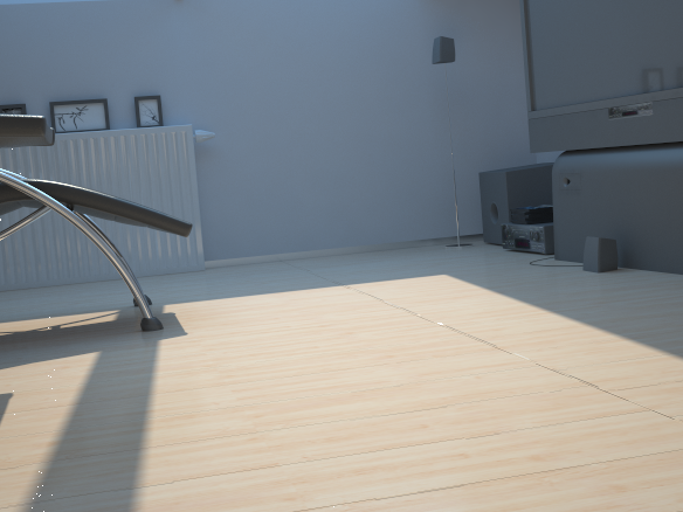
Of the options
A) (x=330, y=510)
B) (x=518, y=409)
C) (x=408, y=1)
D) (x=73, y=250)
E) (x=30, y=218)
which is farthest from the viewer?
(x=408, y=1)

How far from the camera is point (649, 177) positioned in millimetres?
3994

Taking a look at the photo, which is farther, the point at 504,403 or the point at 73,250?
the point at 73,250

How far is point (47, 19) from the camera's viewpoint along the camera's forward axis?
5527mm

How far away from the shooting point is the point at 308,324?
3.39 m

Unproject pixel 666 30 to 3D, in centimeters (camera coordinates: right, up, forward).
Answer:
(122, 85, 387)

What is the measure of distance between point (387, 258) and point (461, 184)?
2.97 ft

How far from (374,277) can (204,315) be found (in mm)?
1029

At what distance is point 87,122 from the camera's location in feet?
18.3

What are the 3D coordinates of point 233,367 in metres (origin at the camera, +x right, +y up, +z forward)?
(-0.28, -0.29, 2.74)

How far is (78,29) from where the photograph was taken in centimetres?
557

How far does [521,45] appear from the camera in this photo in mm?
6145

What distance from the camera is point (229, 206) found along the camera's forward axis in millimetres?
5812

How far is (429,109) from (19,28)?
2.32 m

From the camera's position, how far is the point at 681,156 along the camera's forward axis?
382 cm

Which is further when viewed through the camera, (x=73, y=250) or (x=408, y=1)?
(x=408, y=1)

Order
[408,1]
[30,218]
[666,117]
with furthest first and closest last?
[408,1] → [666,117] → [30,218]

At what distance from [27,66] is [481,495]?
460 cm

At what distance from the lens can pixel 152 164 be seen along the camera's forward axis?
558 cm

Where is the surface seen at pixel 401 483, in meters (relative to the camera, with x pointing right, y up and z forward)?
(0.09, -0.36, 1.63)

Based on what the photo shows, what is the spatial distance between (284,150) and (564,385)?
3.84 m

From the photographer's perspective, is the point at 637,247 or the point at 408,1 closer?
the point at 637,247

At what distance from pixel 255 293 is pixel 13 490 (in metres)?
2.62
